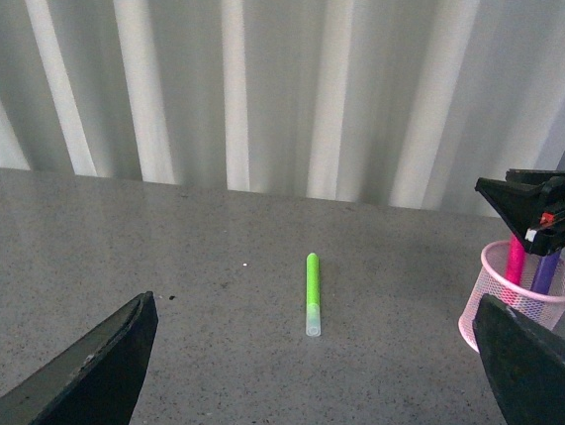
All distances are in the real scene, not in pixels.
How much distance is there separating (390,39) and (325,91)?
0.382ft

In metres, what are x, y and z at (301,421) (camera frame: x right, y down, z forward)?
(0.016, 0.179, 0.330)

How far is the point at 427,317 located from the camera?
0.45m

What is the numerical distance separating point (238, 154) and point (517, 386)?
0.61 m

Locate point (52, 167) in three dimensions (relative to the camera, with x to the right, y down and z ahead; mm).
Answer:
(-448, -87, 762)

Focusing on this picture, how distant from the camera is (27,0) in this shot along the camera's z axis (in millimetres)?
567

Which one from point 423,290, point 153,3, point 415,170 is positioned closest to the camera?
point 423,290

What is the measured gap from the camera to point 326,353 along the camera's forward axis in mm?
397

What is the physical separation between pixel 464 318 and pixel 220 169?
46.6 centimetres

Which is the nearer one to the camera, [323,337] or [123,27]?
[323,337]

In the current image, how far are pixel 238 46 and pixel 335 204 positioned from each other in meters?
0.29

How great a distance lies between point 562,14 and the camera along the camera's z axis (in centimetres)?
53.4

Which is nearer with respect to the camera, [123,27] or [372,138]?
[123,27]

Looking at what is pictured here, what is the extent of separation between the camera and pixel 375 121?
2.096 feet

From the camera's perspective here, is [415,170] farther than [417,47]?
Yes

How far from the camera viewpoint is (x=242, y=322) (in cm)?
42.8

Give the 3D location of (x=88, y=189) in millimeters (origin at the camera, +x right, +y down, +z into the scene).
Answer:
(-341, -40, 688)

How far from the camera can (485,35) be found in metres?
0.54

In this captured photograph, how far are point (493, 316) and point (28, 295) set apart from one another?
50.1 centimetres

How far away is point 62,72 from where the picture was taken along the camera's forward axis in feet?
2.00

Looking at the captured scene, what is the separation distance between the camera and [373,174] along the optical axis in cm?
69.8

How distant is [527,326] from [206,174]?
68.9 cm

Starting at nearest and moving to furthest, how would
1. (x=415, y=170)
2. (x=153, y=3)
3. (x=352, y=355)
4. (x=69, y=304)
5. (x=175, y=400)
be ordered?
(x=175, y=400) → (x=352, y=355) → (x=69, y=304) → (x=153, y=3) → (x=415, y=170)
